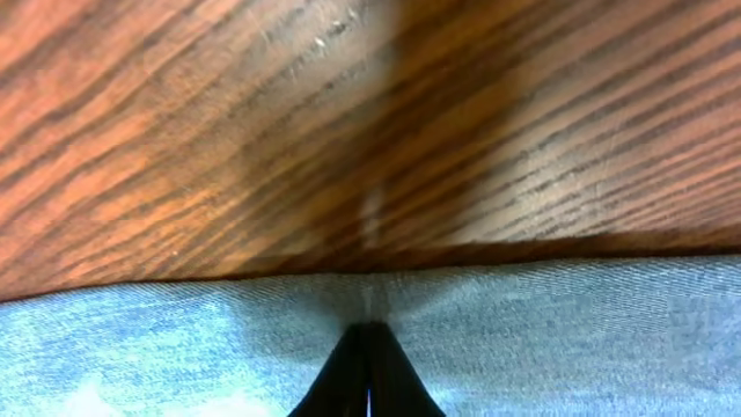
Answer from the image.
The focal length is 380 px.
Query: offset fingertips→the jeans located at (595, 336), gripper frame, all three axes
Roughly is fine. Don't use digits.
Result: Fifty-three millimetres to the right, eight millimetres up, five millimetres back
